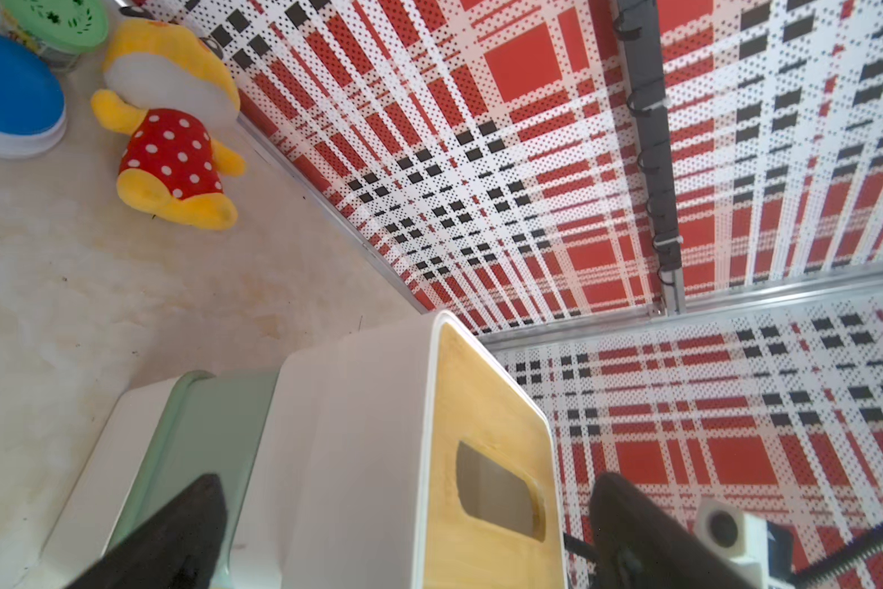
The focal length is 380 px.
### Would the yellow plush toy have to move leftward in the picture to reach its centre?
no

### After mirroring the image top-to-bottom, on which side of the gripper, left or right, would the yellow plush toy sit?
left

